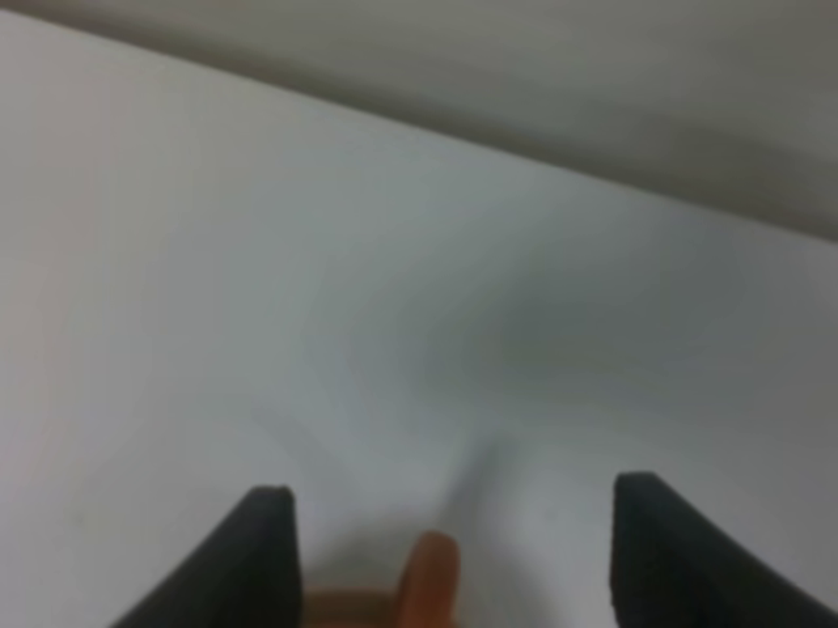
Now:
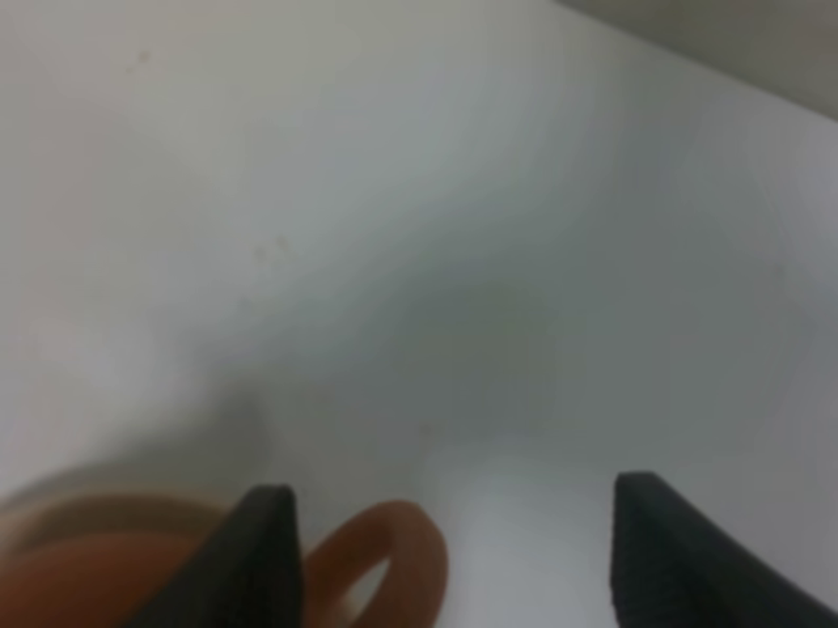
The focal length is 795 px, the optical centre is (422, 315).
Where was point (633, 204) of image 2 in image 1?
[711, 331]
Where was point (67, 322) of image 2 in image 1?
[299, 449]
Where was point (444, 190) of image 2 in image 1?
[560, 332]
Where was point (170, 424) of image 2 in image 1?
[374, 521]
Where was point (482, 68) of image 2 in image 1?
[581, 239]
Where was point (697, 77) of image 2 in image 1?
[753, 228]
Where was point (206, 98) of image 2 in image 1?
[384, 282]
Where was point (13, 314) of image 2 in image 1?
[263, 446]
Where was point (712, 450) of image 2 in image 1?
[801, 526]
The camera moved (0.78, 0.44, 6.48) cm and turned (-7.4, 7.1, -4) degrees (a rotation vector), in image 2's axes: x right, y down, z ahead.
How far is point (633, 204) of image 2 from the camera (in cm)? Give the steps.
Match in image 1: (711, 331)
Lens distortion: small
With the camera's turn undone = (711, 331) rotated by (7.4, -7.1, 4) degrees = (606, 245)
Shift in y = 245 - 204 = 41 px
Pixels from centre = 245 - 315 = -70 px
Depth = (focal length * move down - pixels from centre * move ahead) / shift = (795 * 0.44 - (-70) * 6.48) / 41 = (349.8 - (-453.6)) / 41 = 803.4 / 41 = 19.6 cm
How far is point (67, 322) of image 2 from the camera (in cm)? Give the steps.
Match in image 1: (299, 449)
Lens distortion: small
With the camera's turn undone = (299, 449) rotated by (7.4, -7.1, 4) degrees = (192, 335)
Shift in x = 192 - 67 = 125 px
Pixels from centre = 192 - 422 = -230 px
Depth = (focal length * move right - pixels from centre * move ahead) / shift = (795 * 0.78 - (-230) * 6.48) / 125 = (620.1 - (-1490.4)) / 125 = 2110.5 / 125 = 16.9 cm
